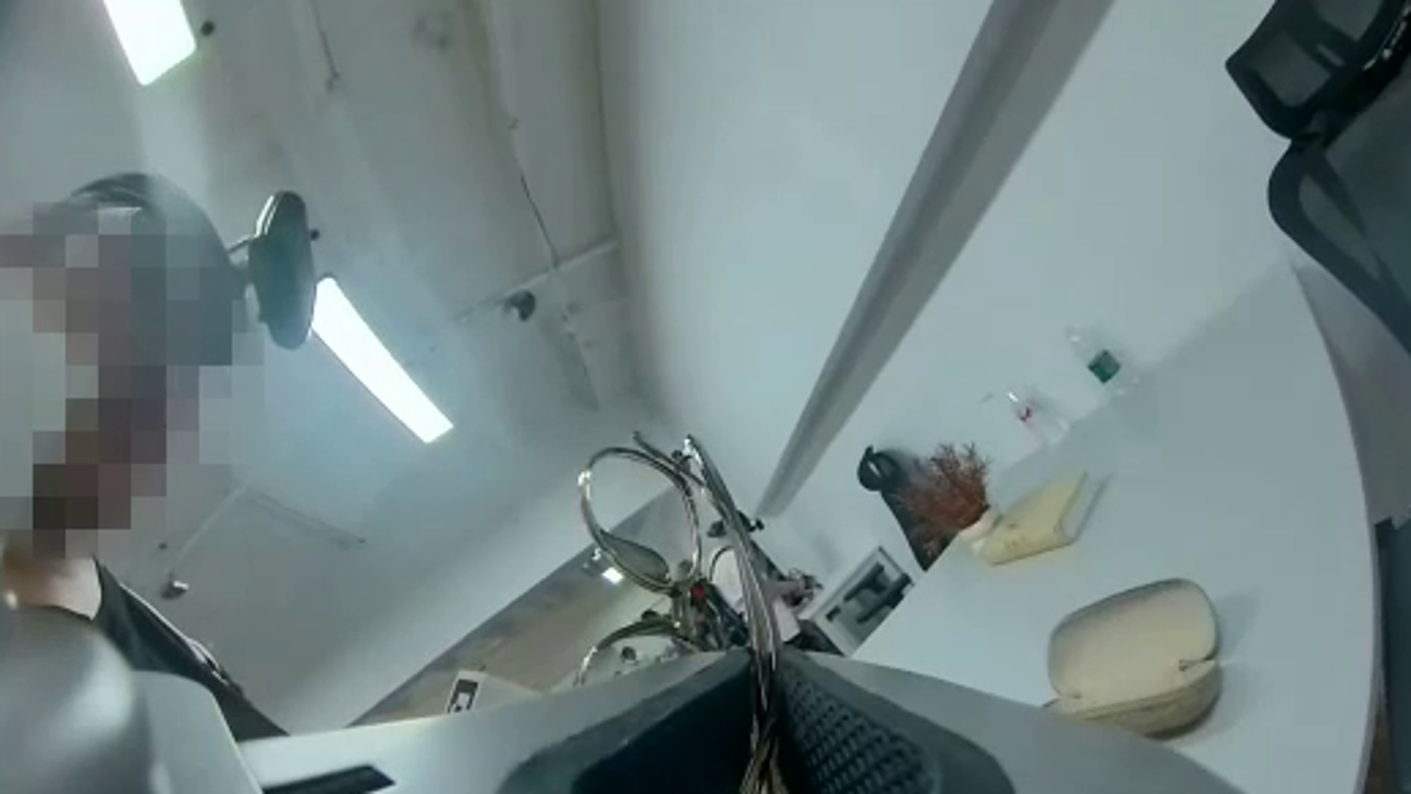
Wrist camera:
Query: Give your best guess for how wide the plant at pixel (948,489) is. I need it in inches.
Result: 7.9 in
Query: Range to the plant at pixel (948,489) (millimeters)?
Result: 813 mm
